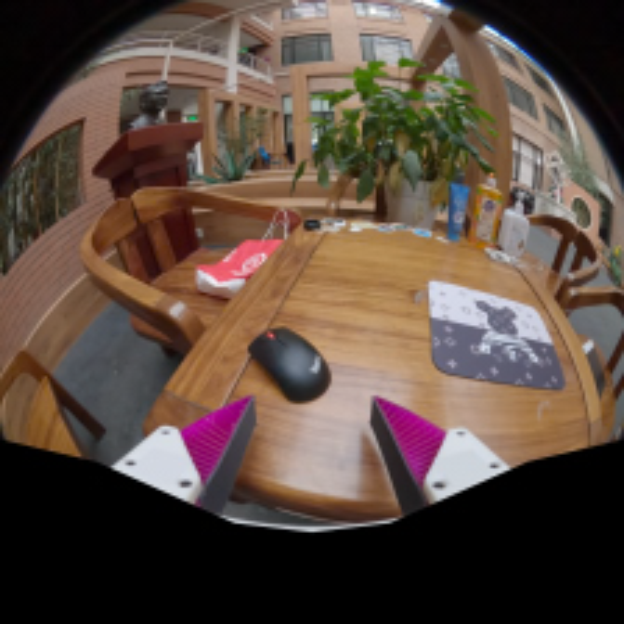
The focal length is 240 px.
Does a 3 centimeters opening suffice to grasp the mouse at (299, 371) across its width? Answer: Nope.
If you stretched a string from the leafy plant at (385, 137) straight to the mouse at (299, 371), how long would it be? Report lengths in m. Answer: Approximately 1.043 meters.
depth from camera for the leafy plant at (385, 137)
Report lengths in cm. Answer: Approximately 81.1 centimeters.
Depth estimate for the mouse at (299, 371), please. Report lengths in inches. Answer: Approximately 9.0 inches.
